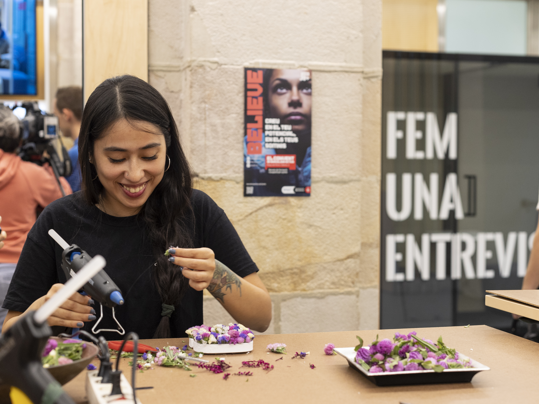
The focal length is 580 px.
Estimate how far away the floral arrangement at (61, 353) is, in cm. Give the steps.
Opposite edges: (42, 353), (82, 353)
Actual span ≈ 7.8 cm
Span in pixels = 82 - 42 = 40 px
Distance from the camera = focal length * actual span / span in pixels = 580 * 7.8 / 40 = 113.1 cm
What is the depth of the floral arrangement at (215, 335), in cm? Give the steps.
Opposite edges: (186, 333), (253, 333)
Actual span ≈ 17.1 cm
Span in pixels = 253 - 186 = 67 px
Distance from the camera = focal length * actual span / span in pixels = 580 * 17.1 / 67 = 148.0 cm
